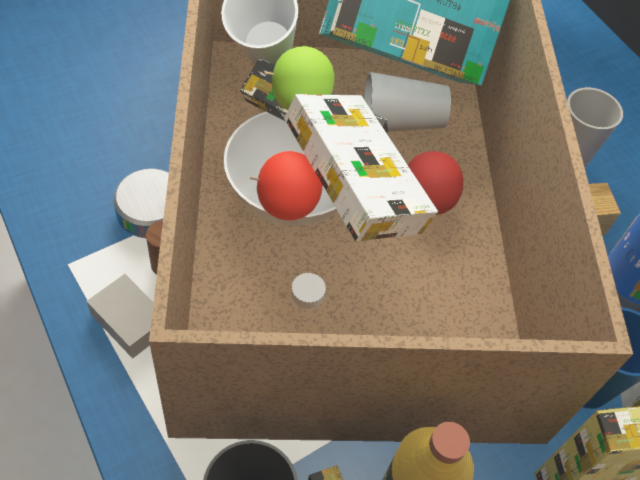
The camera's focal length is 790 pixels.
**Is the box @ (x=359, y=167) more than 0.41 metres from where the picture was taken?**
yes

**What depth would a depth sensor at the camera report for the spot at pixel (x=605, y=219)? Round it.**
approximately 0.97 metres

**please estimate depth for the spot at pixel (x=618, y=399)
Round it.**
approximately 0.88 metres

**Next, the distance between the cap @ (x=308, y=290) and the can @ (x=141, y=200). Round it.**
approximately 0.22 metres

**the camera and the block @ (x=124, y=314) more than 1.4 metres apart?**
no

**How much distance separates the camera from the can @ (x=141, y=200)? Round it.**
approximately 0.93 metres

**How far is it from the block @ (x=124, y=314) over to the box @ (x=359, y=167)? Round it.**
approximately 0.30 metres

**I'd like the distance from the camera to the cap @ (x=308, y=290). Round it.**
approximately 0.90 metres

